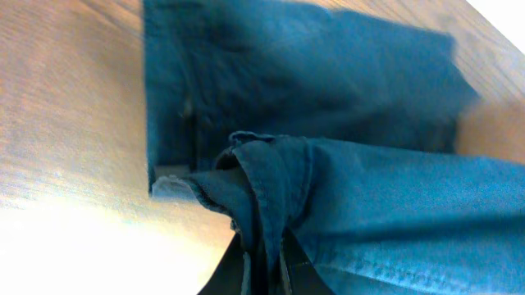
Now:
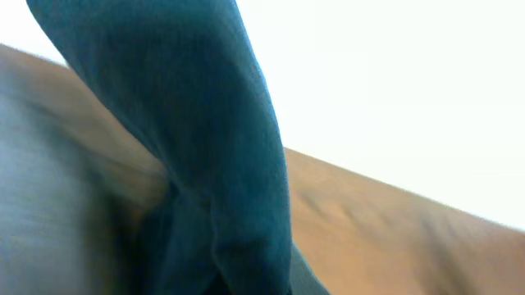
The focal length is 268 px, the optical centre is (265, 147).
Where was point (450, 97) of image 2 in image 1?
out of view
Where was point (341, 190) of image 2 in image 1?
out of view
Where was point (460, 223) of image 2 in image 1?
[491, 35]
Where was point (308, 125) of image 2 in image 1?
out of view
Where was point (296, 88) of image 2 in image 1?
out of view
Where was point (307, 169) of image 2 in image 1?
out of view
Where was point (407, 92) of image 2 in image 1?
out of view
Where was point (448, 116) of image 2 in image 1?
out of view
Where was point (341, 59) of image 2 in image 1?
out of view
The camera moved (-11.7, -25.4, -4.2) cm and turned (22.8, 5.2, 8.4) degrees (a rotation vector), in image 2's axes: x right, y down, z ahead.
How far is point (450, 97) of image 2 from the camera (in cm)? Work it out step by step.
Same point in image 1: out of view, so can't triangulate
Estimated depth ≈ 38.5 cm
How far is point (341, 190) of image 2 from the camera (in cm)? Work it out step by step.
Same point in image 1: out of view, so can't triangulate
Estimated depth ≈ 52.4 cm
